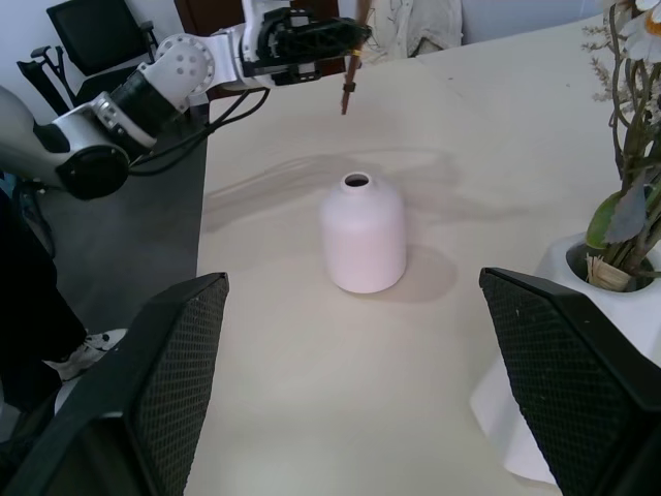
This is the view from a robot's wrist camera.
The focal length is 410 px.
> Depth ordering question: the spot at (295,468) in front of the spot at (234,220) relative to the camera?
Yes
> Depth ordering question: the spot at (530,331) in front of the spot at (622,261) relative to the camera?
Yes
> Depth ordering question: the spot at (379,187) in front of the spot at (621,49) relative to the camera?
No
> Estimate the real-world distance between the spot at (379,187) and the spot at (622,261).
Around 18.7 cm.
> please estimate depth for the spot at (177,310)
Close to 7.3 cm.
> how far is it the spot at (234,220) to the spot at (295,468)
That's roughly 28.8 cm.
